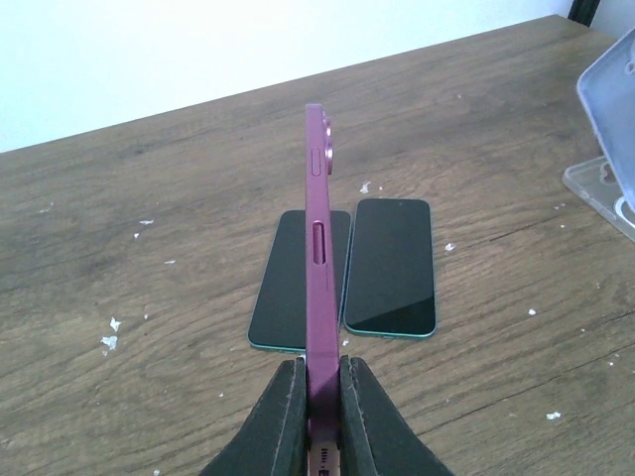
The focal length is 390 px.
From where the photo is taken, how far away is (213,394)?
0.915ft

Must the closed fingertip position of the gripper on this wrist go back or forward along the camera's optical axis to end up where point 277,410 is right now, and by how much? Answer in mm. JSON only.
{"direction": "back", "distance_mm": 29}

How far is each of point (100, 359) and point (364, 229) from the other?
246 mm

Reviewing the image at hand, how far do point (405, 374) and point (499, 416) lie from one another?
6.5 centimetres

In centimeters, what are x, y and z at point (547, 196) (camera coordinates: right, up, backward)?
(22.3, 4.4, -38.2)

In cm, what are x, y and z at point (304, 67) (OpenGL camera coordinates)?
(-2.7, 26.9, -60.0)

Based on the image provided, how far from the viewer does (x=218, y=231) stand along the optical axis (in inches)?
15.40

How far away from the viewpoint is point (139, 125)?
551 millimetres

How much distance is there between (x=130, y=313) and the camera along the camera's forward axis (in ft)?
1.092

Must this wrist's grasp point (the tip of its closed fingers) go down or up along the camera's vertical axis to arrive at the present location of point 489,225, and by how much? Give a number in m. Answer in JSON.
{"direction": "up", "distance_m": 0.050}

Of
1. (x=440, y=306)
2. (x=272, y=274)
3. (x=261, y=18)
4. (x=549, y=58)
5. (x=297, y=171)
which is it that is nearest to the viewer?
(x=440, y=306)

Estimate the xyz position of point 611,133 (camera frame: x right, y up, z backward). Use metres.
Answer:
(0.260, 0.097, -0.344)

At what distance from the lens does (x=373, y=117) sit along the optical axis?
508mm

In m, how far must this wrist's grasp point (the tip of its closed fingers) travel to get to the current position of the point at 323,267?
0.030

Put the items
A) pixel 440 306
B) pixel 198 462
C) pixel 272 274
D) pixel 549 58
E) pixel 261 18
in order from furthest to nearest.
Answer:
pixel 549 58 > pixel 261 18 > pixel 272 274 > pixel 440 306 > pixel 198 462

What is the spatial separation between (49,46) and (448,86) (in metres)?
0.520

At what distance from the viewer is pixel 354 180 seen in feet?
1.392

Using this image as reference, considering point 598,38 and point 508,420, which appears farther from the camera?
point 598,38

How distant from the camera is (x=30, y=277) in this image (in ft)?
1.219

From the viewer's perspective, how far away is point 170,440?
10.23 inches

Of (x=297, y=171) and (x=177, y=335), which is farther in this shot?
(x=297, y=171)

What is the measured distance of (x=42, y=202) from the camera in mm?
450

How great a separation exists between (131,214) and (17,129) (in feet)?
0.866

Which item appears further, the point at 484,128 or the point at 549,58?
the point at 549,58

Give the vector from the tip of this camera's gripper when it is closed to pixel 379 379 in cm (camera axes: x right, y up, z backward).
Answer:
(4.1, -6.3, -18.0)

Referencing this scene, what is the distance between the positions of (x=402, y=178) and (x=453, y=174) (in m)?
0.056

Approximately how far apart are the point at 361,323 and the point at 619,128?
28.6cm
